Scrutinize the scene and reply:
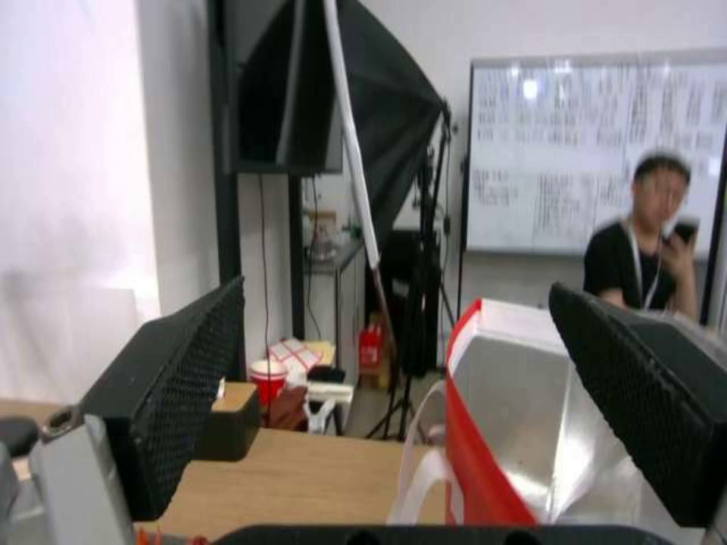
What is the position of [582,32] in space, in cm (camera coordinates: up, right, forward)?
(114.1, 137.6, 231.1)

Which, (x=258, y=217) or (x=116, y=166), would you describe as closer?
(x=116, y=166)

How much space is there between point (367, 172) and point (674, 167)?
4.008 feet

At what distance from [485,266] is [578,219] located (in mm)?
605

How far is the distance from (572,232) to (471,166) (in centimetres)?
68.3

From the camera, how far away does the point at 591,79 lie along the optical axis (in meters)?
2.116

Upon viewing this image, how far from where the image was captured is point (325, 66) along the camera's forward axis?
119.5 cm

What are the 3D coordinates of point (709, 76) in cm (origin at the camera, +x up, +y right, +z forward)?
(82.4, 191.3, 204.1)

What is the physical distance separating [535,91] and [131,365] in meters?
2.476

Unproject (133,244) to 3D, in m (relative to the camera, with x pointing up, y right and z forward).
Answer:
(0.043, -0.467, 0.740)

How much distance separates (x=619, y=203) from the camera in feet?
7.151

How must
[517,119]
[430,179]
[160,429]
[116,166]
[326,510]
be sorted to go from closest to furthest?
[160,429]
[326,510]
[116,166]
[430,179]
[517,119]

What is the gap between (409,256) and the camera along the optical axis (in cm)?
258.5

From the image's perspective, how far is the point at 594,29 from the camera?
2297 millimetres

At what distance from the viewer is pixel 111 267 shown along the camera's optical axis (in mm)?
755

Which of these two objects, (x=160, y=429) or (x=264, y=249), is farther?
(x=264, y=249)

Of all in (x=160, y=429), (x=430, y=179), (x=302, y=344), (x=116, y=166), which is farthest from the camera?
(x=430, y=179)

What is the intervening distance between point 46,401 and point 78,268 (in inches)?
10.59

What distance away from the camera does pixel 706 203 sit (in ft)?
6.939

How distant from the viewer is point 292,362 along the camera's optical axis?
124.6cm

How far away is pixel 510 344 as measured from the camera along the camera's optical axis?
364 millimetres

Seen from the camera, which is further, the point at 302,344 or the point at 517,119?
the point at 517,119

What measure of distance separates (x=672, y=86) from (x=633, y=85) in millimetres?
205
